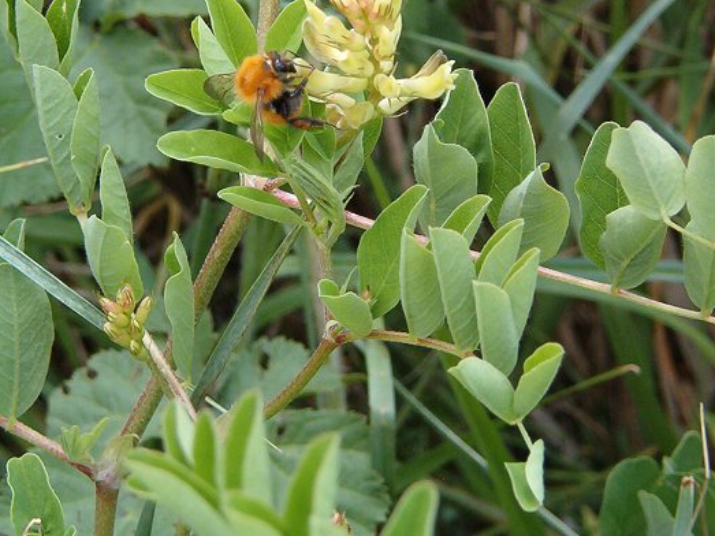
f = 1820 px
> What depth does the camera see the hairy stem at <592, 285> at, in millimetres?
Approximately 287 mm.
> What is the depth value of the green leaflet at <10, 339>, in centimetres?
I'd estimate 29.3 cm.
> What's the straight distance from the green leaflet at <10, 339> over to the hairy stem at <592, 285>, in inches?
Just about 3.7 in.
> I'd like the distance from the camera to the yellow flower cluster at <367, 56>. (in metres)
Roughly 0.274 m from the viewpoint.
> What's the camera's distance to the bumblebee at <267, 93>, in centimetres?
Estimated at 27.5 cm.
